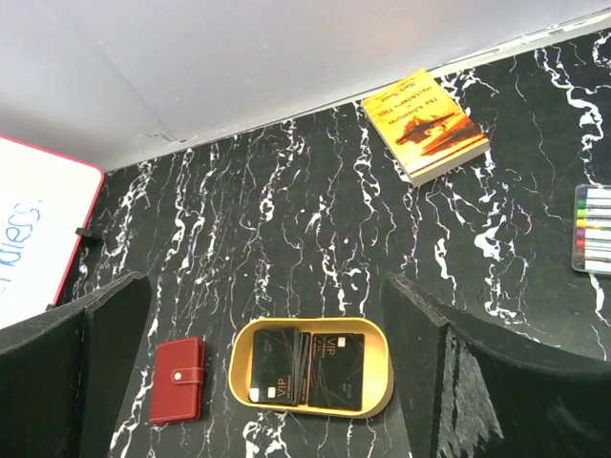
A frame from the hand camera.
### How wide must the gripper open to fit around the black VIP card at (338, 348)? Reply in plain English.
Maybe 6.2 cm.

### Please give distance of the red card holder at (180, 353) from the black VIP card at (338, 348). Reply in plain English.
About 22.1 cm apart.

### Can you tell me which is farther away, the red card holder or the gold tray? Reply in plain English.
That's the red card holder.

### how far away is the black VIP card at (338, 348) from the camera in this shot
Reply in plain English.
About 48.9 cm.

